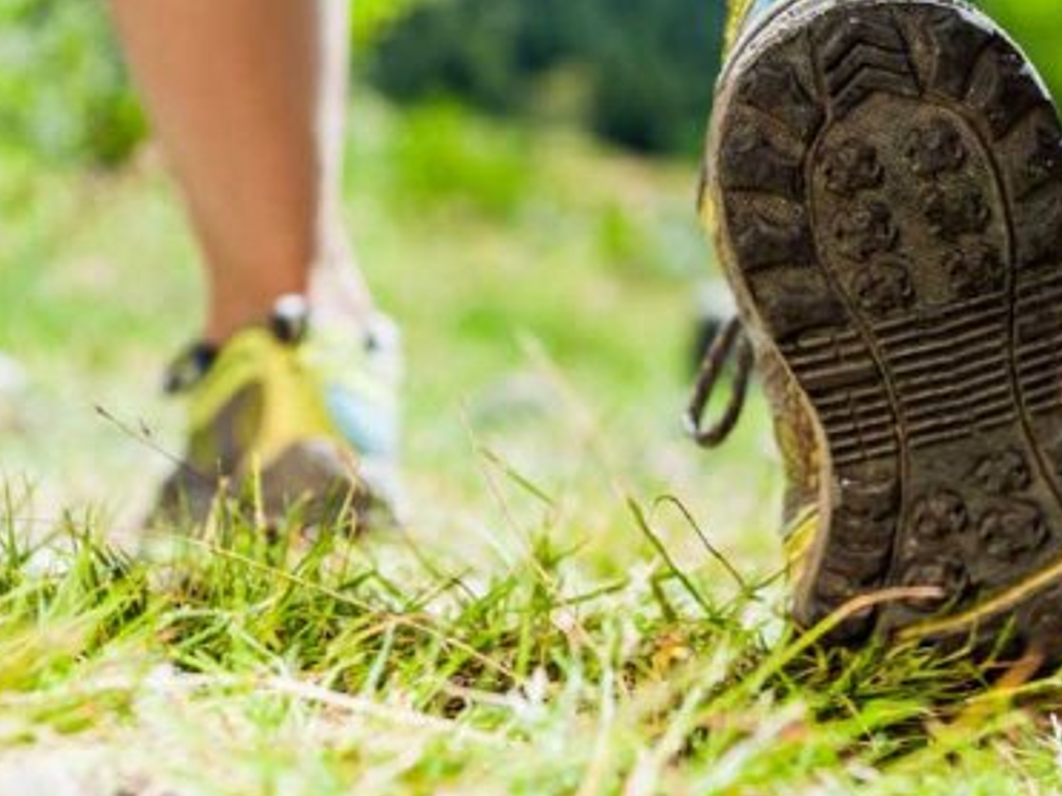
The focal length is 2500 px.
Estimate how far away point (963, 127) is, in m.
0.707
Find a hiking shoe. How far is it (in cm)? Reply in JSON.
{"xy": [914, 302], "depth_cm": 70.9}
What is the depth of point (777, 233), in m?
0.704
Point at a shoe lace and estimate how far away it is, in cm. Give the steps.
Pixel: (708, 385)
Opposite edges: (702, 445), (737, 316)
Size in the image = sqrt((737 - 702)**2 + (445 - 316)**2) = 134 px
Real size ~ 4.4 cm
Distance = focal length * real size / size in the image = 2500 * 4.4 / 134 = 82.1 cm
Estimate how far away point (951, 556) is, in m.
0.720
